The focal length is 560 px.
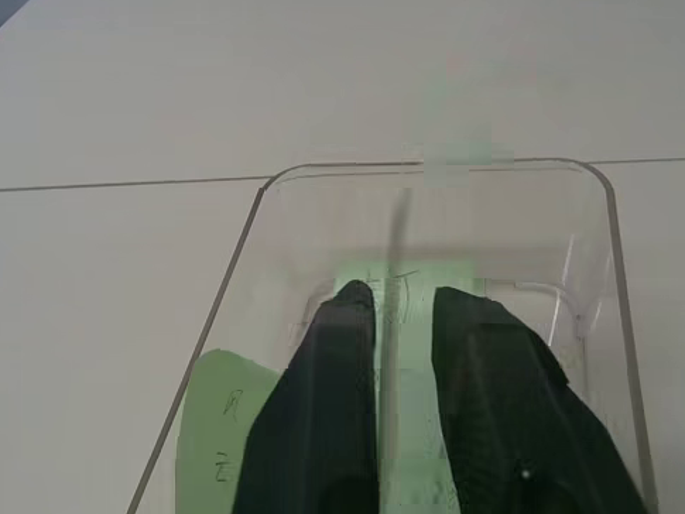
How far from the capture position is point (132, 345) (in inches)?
8.56

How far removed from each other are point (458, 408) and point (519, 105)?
22.4 centimetres

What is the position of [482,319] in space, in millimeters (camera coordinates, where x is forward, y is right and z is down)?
(78, 20, 9)

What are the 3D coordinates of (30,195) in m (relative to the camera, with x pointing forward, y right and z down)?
(0.304, -0.170, -0.033)

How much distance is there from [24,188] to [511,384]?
12.57 inches

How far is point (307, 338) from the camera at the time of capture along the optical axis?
7.7 centimetres

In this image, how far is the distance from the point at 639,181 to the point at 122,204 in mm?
237

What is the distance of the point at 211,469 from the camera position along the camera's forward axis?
0.122m

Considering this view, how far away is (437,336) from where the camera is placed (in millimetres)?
86

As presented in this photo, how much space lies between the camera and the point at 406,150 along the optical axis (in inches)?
10.14

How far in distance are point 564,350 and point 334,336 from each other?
126mm

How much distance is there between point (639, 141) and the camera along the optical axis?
23.0cm

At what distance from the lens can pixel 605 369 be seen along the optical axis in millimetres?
169

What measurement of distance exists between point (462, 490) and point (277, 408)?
2.6 cm

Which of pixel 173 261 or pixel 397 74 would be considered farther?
pixel 397 74

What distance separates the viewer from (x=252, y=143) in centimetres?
28.9

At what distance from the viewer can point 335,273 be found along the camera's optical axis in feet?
0.707

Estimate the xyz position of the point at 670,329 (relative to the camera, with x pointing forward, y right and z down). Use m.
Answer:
(0.173, 0.104, 0.023)
